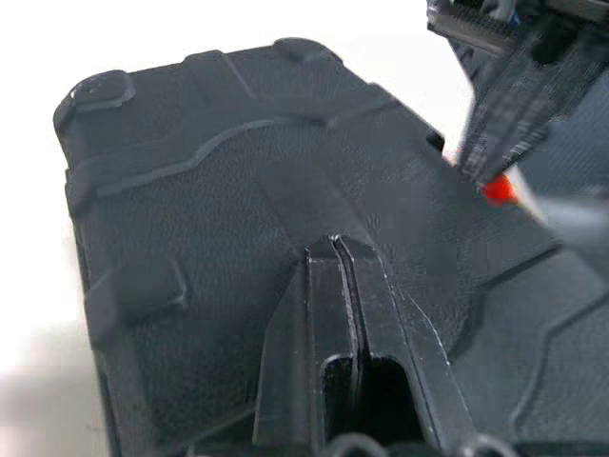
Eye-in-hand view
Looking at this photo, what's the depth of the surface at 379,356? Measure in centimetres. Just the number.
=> 5.8
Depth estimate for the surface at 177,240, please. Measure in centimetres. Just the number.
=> 10.5
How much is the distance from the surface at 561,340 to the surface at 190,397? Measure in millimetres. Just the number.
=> 92
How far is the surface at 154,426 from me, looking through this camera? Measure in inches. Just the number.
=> 3.1
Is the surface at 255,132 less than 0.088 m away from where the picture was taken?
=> no
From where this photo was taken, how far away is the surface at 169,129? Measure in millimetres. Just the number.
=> 138
